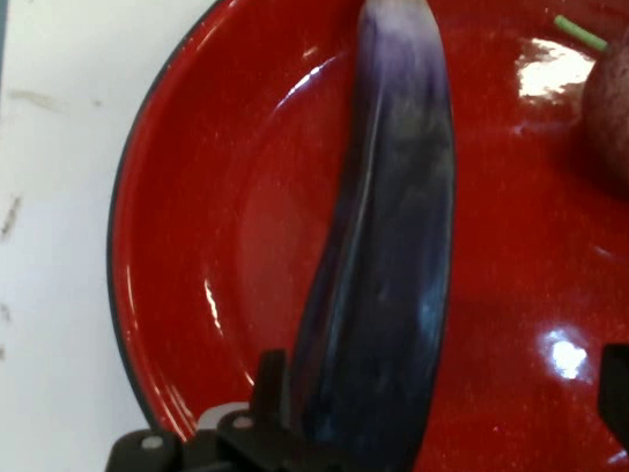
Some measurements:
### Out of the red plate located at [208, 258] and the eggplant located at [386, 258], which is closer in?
The eggplant, I think.

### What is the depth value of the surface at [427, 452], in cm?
Looks like 22.8 cm.

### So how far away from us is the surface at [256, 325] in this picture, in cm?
The surface at [256, 325] sits about 25.0 cm away.

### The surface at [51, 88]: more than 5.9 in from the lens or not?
yes

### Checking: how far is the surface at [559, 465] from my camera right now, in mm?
It's about 221 mm away.

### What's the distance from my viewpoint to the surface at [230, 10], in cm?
Around 25.6 cm.

